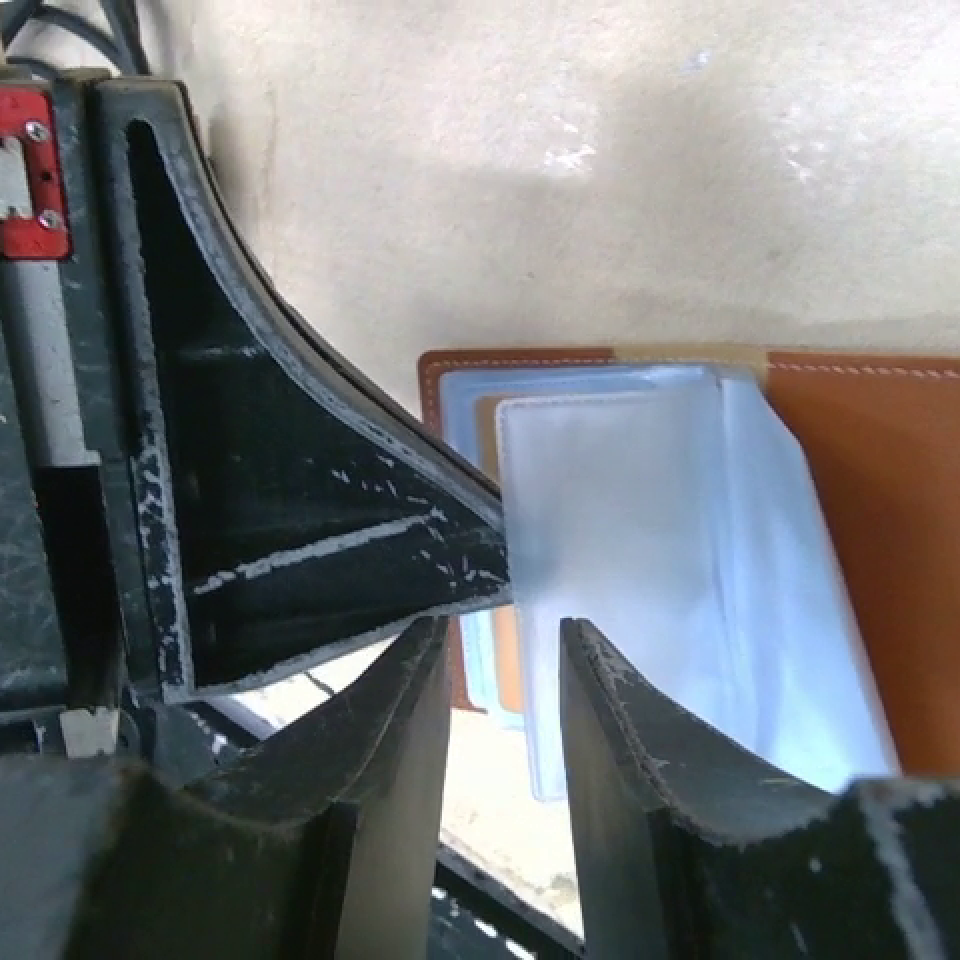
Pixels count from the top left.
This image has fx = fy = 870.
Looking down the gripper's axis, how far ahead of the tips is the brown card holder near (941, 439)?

3 cm

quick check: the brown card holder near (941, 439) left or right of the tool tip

right

